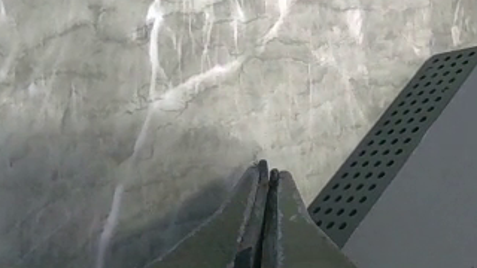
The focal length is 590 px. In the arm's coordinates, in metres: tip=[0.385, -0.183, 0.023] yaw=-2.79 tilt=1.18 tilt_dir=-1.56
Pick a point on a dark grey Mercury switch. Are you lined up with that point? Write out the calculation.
Dark grey Mercury switch: at (447, 204)
Going straight down, the gripper lands at: (243, 183)
Gap right in the image ≈ 0.056 m
Gap up in the image ≈ -0.005 m
Image right, in the arm's axes = (cos(yaw), sin(yaw)) = (cos(-2.79), sin(-2.79)) = (-0.939, -0.344)
Image up, in the arm's axes = (-sin(yaw), cos(yaw)) = (0.344, -0.939)
Move = gap right × image right + gap up × image up = 0.056 × (-0.939, -0.344) + (-0.005) × (0.344, -0.939) = (-0.054, -0.015) m
Goal = tip + move = (0.385, -0.183) + (-0.054, -0.015) = (0.331, -0.198) m
Length of the move = √((-0.054)² + (-0.015)²) = 0.056 m
Lined up (within 0.02 m)? 0.056 ≥ 0.02, so no
